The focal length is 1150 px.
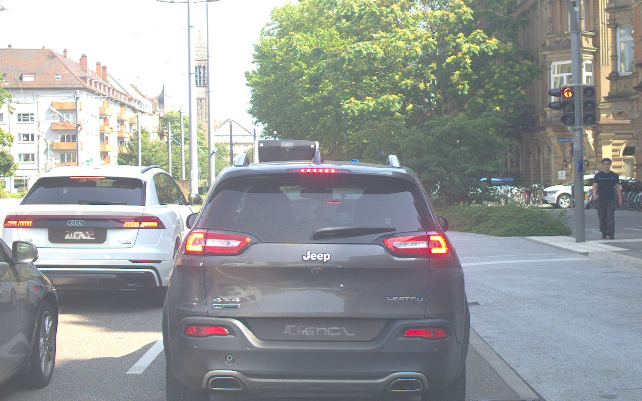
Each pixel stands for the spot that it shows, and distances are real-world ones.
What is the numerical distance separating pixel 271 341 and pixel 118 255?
642 centimetres

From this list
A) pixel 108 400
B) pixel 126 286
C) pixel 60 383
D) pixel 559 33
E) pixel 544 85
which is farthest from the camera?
pixel 544 85

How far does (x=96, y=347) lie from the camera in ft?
33.6

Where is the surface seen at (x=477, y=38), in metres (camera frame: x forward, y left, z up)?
(63.26, -8.74, 8.65)

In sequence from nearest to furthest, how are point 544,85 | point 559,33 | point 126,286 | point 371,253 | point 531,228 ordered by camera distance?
point 371,253 < point 126,286 < point 531,228 < point 559,33 < point 544,85

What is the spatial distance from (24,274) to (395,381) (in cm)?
271

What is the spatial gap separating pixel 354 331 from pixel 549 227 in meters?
21.0

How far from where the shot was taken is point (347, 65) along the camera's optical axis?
64.1 m

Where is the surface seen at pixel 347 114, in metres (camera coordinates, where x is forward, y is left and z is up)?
(66.67, -1.69, 4.74)

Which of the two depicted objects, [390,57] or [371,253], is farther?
[390,57]

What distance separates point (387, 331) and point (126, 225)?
264 inches

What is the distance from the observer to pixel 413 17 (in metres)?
63.4

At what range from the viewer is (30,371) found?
7831mm

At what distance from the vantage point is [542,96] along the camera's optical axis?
7029cm

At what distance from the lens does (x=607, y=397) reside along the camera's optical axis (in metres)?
8.03

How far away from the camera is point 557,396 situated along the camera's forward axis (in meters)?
8.19

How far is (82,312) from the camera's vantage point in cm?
1293

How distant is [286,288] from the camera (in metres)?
6.24

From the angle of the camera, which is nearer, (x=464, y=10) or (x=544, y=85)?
(x=464, y=10)

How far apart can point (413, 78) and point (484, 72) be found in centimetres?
437

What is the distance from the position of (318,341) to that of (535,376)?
3207 mm

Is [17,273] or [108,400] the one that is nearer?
[17,273]

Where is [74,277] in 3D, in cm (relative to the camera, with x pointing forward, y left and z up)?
(1247, 267, -88)
